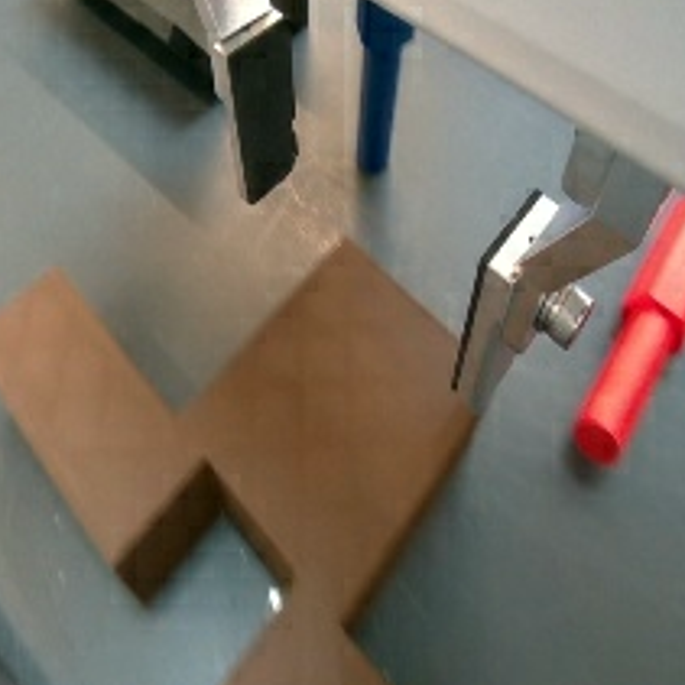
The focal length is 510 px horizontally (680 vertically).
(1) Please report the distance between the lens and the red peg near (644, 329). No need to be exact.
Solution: About 7 inches.
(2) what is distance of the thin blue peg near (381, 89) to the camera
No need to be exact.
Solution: About 8 inches.
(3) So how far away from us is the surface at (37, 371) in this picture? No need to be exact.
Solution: About 6 inches.
